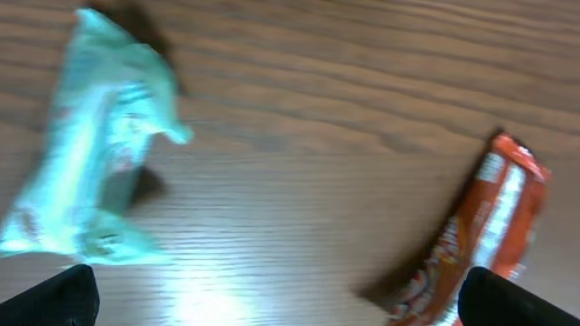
Q1. how far away is point (559, 87) from point (31, 59)
(A) 176 millimetres
(B) 1128 millimetres
(C) 327 millimetres
(D) 607 millimetres
A1. C

Q2. does point (31, 59) sit further than 120 millimetres away from the lens
(A) Yes
(B) No
A2. A

Q3. Which is nearer to us in this shot, point (559, 87) or point (154, 297)?
(A) point (559, 87)
(B) point (154, 297)
A3. B

Q4. Compute the depth of point (561, 147) in camera coordinates.
(A) 151 millimetres
(B) 282 millimetres
(C) 527 millimetres
A4. B

Q5. What depth does the camera see point (77, 78) at?
(A) 160 millimetres
(B) 79 millimetres
A5. A

Q6. Next: point (81, 62) or point (493, 42), which is closer to the camera?
(A) point (493, 42)
(B) point (81, 62)
A6. B

